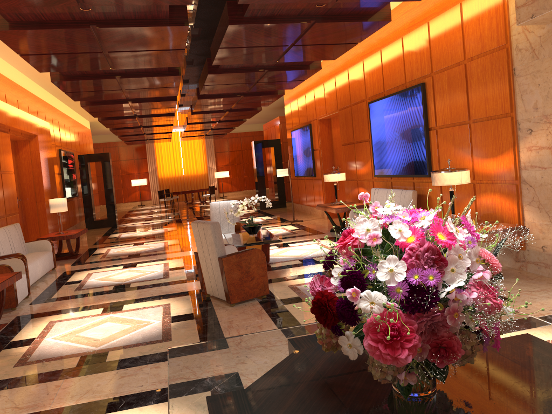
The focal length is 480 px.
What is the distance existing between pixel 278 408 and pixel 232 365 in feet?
1.36

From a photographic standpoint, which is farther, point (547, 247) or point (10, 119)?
point (10, 119)

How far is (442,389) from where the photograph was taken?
1547 mm

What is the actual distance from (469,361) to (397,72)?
7.34 metres

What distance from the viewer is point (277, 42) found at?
6.84 metres

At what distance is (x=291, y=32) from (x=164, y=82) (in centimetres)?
344

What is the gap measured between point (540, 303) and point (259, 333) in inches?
136

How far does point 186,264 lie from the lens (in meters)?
8.06

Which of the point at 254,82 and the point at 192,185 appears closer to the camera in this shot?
the point at 254,82

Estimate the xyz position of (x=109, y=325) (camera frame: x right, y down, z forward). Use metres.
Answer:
(-1.76, 1.46, 5.07)

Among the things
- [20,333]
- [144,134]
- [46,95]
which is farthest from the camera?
[144,134]

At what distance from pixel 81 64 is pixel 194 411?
6.61 m

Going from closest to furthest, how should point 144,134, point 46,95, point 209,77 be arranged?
point 209,77 < point 46,95 < point 144,134

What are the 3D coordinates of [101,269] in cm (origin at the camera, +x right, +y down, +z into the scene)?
(-307, 143, 840)

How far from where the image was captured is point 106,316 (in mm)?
5425

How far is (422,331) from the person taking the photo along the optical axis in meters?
1.30

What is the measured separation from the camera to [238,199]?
2495cm

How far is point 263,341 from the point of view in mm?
2122

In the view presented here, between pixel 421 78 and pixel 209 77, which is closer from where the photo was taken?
pixel 421 78

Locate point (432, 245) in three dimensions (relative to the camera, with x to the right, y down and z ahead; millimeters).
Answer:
(439, 162, 1340)

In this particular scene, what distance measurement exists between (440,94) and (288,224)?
20.3 ft

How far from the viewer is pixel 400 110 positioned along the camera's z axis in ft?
26.4

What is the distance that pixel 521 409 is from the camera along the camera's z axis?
139cm
